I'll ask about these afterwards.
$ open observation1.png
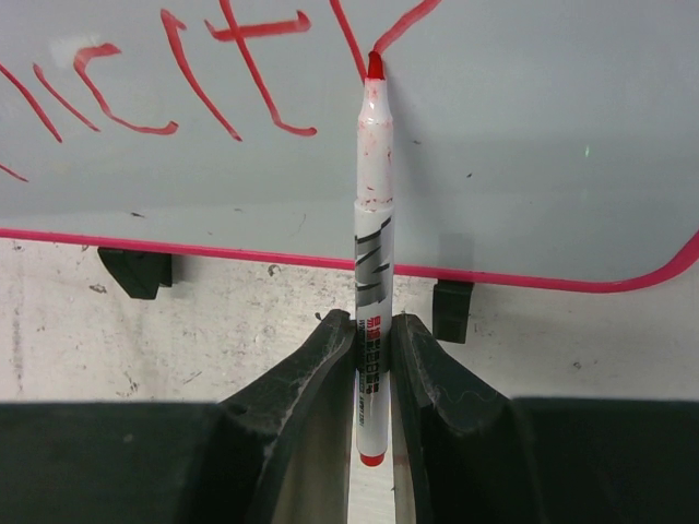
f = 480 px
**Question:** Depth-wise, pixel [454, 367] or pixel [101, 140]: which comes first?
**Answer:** Going with pixel [454, 367].

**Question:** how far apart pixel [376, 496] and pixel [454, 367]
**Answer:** I'd say 15.1 centimetres.

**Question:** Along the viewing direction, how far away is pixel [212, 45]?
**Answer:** Approximately 10.6 centimetres.

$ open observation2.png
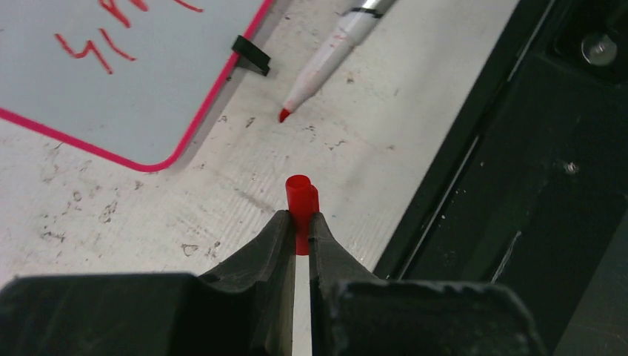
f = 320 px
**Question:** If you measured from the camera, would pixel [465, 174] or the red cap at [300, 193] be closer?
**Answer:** The red cap at [300, 193] is closer to the camera.

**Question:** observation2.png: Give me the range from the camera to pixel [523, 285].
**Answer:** Roughly 26.6 centimetres.

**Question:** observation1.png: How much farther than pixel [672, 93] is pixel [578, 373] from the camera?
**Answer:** Roughly 9.6 centimetres farther from the camera.

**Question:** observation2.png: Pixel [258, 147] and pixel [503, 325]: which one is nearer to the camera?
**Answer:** Pixel [503, 325] is nearer the lens.

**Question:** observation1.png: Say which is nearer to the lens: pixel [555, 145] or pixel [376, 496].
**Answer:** Going with pixel [555, 145].

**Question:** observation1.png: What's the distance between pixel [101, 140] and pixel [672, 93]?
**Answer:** It's about 14.8 centimetres.

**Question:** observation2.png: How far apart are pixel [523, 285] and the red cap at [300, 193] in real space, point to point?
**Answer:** I'd say 24.0 centimetres.

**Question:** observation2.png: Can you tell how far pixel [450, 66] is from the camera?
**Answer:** Somewhere near 28.4 centimetres.

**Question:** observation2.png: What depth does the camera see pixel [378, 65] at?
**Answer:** 28.5 centimetres from the camera.

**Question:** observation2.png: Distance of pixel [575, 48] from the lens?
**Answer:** Somewhere near 27.9 centimetres.

